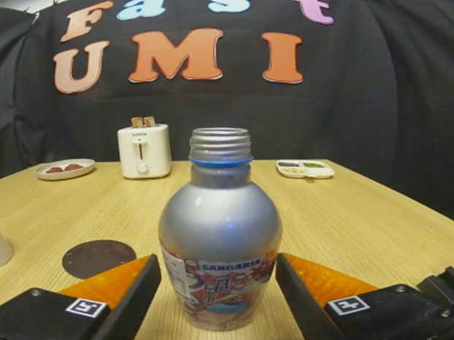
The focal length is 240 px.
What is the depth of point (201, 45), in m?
0.81
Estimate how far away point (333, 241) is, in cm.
30.1
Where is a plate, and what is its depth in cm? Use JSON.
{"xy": [85, 169], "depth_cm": 73.0}
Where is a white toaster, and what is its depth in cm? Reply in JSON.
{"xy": [144, 149], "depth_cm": 66.6}
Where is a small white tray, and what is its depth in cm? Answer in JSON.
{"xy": [293, 168], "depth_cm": 68.1}
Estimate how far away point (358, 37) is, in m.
0.72
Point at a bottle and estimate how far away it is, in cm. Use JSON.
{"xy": [219, 222], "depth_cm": 11.5}
